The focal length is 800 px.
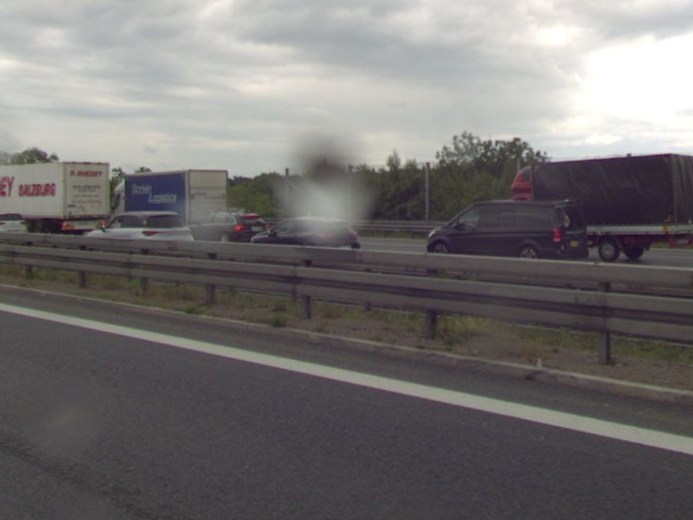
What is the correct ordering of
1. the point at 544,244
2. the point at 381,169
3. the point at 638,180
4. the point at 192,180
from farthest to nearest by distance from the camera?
the point at 381,169, the point at 192,180, the point at 638,180, the point at 544,244

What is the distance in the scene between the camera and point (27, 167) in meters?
45.5

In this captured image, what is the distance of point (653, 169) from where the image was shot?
76.5 ft

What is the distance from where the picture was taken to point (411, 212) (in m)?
48.7

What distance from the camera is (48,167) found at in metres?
43.8

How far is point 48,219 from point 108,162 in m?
4.16

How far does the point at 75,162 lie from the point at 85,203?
2.16 metres

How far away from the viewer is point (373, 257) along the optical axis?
28.8 feet

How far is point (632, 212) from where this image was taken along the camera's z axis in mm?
23932

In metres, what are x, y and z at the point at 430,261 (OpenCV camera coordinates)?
(0.87, 0.00, 8.17)

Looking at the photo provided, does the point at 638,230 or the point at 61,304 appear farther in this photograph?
the point at 638,230

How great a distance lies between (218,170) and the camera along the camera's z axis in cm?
4331

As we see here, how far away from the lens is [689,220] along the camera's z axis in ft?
74.9

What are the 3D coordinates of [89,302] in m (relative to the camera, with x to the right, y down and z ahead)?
(-3.65, 0.56, 11.99)

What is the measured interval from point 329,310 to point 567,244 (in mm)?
9751

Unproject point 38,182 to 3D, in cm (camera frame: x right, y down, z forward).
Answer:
(-1640, -411, 4469)

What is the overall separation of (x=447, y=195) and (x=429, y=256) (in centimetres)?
3551

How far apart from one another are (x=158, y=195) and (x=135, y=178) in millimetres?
2607

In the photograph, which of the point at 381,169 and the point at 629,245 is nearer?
the point at 629,245

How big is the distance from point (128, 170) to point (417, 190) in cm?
1710

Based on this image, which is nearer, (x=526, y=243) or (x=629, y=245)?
(x=526, y=243)

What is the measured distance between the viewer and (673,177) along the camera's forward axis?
75.6 ft

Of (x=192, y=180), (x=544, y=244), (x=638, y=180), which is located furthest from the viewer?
(x=192, y=180)
